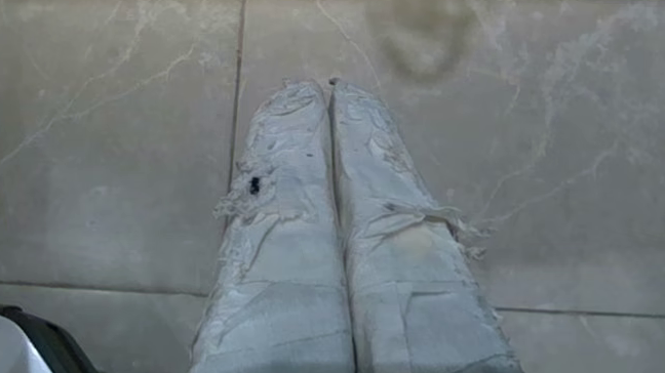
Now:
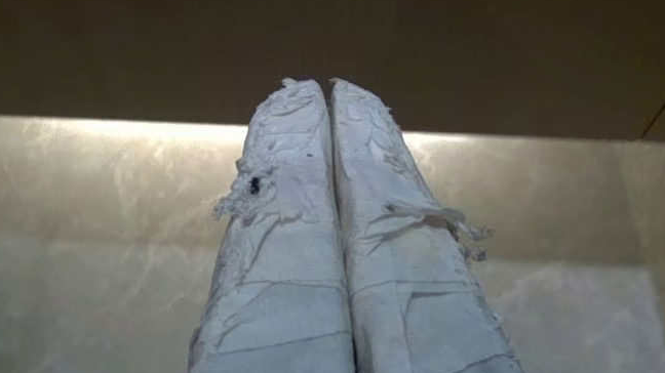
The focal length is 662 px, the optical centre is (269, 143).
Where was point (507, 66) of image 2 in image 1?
out of view
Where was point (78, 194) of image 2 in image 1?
out of view
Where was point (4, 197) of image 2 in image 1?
out of view
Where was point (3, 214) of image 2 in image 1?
out of view
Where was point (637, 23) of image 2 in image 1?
out of view
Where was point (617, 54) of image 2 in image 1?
out of view
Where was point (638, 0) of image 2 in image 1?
out of view
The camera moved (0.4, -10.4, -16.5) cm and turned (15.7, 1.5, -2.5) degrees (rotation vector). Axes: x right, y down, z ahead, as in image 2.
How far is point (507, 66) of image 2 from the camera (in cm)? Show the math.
In image 1: out of view, so can't triangulate
Depth by eye ~ 69.6 cm
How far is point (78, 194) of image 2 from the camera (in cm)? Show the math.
In image 1: out of view, so can't triangulate
Depth by eye ~ 99.5 cm
